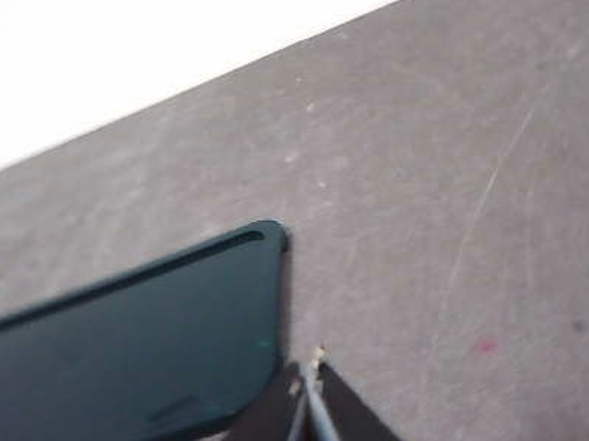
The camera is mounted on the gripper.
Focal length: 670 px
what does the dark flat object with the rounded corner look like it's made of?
It looks like smooth, dark plastic.
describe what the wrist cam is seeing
A scuffed grey-brown surface fills most of the view, with a dark, flat tray-like object with rounded corners at the lower left. The gripper tips show at the bottom edge, and the upper left corner is bright white.
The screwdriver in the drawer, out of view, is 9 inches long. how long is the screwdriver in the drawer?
The screwdriver is 9 inches long.
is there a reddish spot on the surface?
Yes, toward the lower right.
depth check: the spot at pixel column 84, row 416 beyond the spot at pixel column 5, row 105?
no
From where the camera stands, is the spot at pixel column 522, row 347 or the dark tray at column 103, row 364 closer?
spot at pixel column 522, row 347
